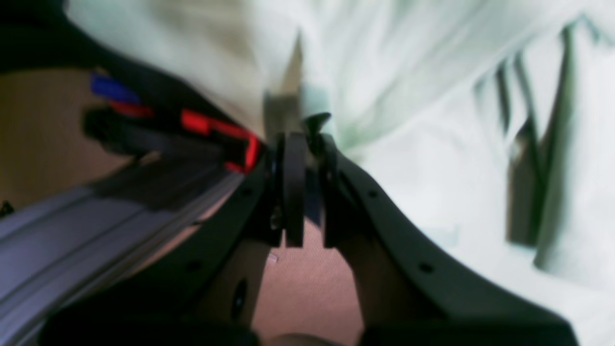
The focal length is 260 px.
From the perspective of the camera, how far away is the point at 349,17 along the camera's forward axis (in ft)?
0.406

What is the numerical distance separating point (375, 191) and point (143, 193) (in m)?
0.197

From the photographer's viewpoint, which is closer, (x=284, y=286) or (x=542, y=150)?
(x=542, y=150)

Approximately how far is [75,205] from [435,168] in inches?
8.93

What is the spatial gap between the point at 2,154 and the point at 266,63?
1.688 m

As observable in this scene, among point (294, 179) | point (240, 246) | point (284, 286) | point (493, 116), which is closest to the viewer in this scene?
point (240, 246)

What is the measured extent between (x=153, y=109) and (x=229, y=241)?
0.500ft

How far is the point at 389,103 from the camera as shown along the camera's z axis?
0.439 feet

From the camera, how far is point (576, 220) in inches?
4.71

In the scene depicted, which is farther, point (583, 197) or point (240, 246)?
point (583, 197)

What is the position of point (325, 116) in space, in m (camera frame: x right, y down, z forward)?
(0.008, -0.026, 0.120)

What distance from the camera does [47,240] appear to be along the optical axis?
149 mm

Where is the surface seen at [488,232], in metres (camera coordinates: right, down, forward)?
(0.105, 0.034, 0.152)

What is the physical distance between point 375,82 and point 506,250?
4.92 inches

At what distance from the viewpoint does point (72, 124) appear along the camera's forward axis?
1012mm

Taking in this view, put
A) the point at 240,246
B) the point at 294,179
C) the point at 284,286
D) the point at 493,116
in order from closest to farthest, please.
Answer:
the point at 240,246
the point at 294,179
the point at 493,116
the point at 284,286

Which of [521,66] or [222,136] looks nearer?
[521,66]

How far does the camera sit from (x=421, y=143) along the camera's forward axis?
0.466 feet

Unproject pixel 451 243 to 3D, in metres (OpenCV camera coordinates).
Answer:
(0.087, 0.043, 0.160)

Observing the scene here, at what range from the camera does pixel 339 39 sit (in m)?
0.128

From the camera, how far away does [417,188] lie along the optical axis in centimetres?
15.2

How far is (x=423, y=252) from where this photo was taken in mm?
62

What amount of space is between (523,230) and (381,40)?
0.429 ft
